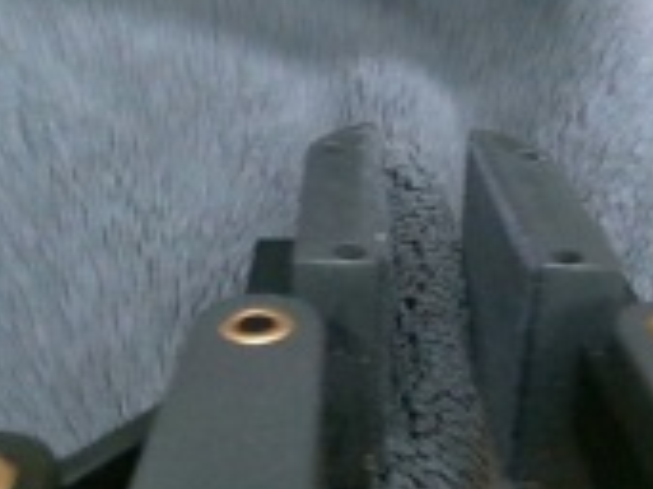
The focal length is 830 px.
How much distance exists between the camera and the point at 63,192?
0.343 ft

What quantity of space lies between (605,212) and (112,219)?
2.42 inches

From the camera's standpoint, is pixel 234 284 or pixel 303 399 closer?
pixel 303 399

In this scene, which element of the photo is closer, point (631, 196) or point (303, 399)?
point (303, 399)

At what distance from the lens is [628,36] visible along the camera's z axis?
115 mm

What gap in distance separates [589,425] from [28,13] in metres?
0.10

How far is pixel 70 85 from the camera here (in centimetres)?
11.6

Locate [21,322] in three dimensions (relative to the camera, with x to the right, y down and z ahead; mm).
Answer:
(-36, 9, 99)

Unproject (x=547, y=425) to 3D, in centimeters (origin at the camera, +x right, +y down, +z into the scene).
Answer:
(2.1, 1.7, 7.8)

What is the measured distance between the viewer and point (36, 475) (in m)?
0.06

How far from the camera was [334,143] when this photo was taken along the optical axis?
100 mm

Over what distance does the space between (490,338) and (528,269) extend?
0.57 inches

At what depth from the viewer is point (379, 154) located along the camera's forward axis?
9.8 centimetres

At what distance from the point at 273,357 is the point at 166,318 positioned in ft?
0.12

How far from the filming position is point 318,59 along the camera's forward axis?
124 mm

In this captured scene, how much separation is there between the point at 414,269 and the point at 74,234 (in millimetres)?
41

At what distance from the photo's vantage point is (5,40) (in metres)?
0.12

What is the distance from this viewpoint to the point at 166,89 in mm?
117

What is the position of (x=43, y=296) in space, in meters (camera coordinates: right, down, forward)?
(-0.033, 0.006, 0.100)

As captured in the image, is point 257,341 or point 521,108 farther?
point 521,108

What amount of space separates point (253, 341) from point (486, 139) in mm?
45
